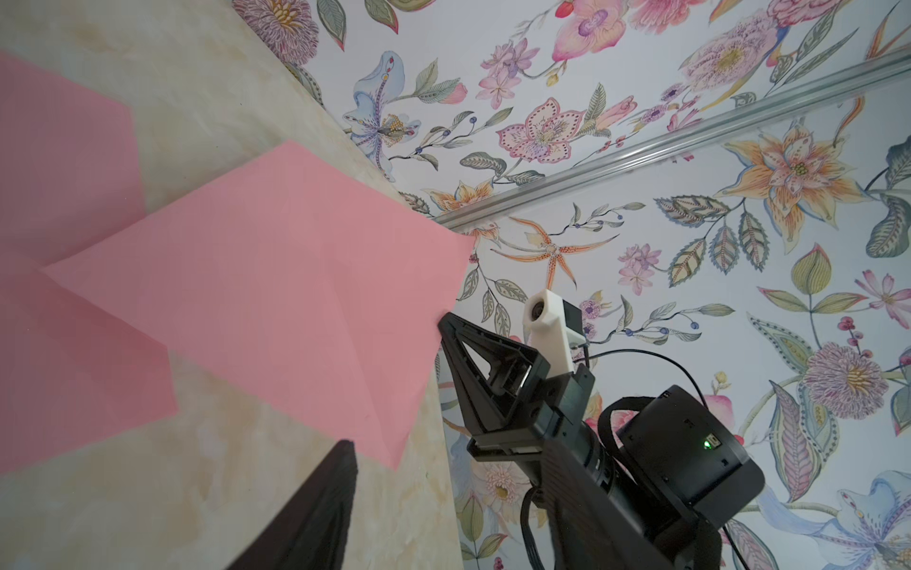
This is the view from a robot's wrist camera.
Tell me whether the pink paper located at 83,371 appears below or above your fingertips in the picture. The pink paper located at 83,371 appears above the fingertips in the picture.
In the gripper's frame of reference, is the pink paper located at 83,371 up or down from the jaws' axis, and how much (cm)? Go 2.3 centimetres down.
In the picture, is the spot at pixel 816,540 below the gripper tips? Yes.
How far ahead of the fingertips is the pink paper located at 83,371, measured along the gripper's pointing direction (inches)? 2.4 inches or so.
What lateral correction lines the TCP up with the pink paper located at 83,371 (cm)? 18.4 centimetres left, more or less.
